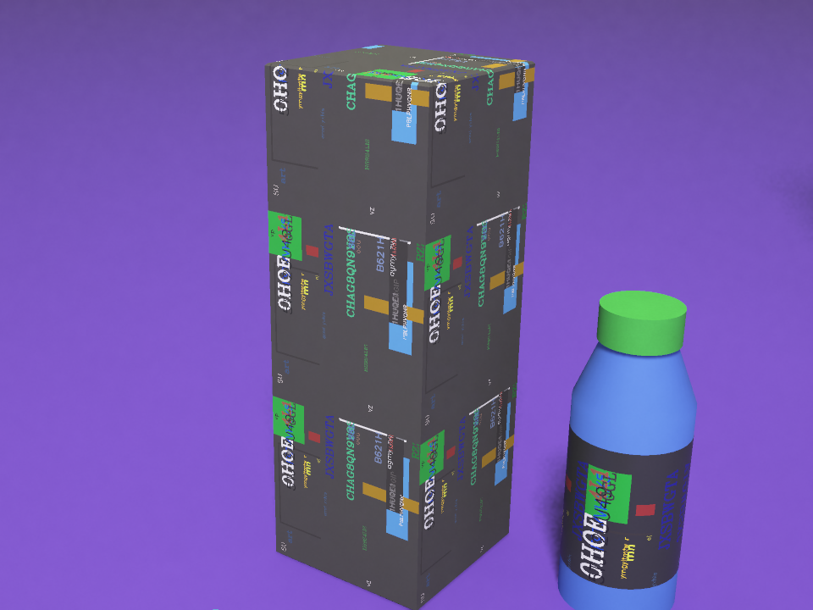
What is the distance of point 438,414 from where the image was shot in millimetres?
405

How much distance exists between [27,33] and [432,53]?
5.682 ft

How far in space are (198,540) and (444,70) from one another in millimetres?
216

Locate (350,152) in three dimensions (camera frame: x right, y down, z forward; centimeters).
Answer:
(-1.9, -5.1, 38.2)

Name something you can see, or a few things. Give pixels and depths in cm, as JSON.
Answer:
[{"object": "bottle", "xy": [628, 459], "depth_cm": 39.6}]

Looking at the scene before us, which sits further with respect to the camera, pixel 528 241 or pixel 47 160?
pixel 47 160

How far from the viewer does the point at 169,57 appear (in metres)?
1.743

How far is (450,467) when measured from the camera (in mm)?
421

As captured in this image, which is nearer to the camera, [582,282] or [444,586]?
[444,586]

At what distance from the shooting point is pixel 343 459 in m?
0.423

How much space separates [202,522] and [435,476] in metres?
0.121

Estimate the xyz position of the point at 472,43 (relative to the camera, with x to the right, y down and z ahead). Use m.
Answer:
(0.113, -0.446, 1.958)

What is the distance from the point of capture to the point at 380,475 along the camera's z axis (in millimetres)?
414

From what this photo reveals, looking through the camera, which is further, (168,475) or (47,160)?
(47,160)

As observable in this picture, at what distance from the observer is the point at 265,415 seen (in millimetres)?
578

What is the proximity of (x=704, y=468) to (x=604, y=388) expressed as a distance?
0.525 feet

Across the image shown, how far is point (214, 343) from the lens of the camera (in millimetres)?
666

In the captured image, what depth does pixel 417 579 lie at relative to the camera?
41.8 centimetres
